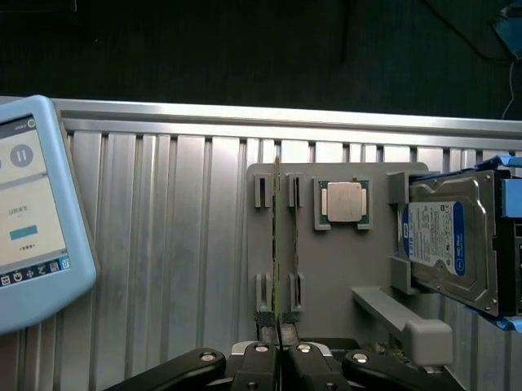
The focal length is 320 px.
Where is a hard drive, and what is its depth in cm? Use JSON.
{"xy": [457, 239], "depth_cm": 25.1}
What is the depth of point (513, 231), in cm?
21.5
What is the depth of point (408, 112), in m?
1.244
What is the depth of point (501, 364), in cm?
37.3
